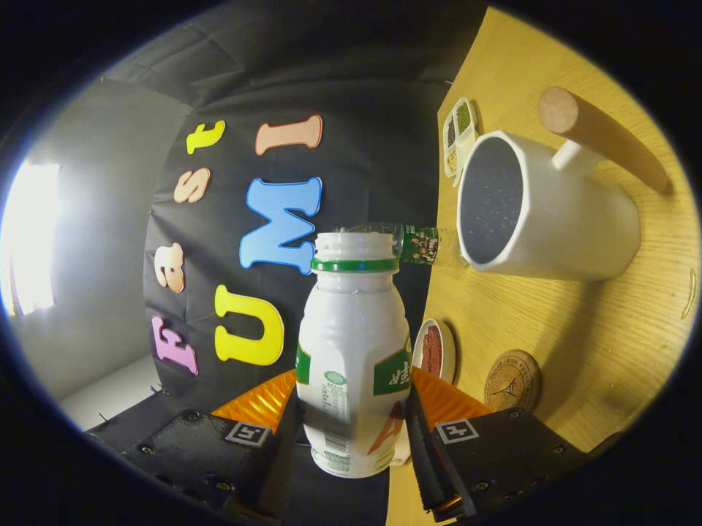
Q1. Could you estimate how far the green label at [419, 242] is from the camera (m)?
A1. About 0.339 m from the camera.

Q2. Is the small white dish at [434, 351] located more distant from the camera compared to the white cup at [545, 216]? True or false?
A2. True

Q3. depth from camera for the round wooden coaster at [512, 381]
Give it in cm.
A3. About 16.3 cm from the camera.

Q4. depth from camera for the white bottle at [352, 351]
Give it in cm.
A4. Looks like 8.8 cm.

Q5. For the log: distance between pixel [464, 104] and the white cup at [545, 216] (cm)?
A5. Best guess: 45.9 cm.

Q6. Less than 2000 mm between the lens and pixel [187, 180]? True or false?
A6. True

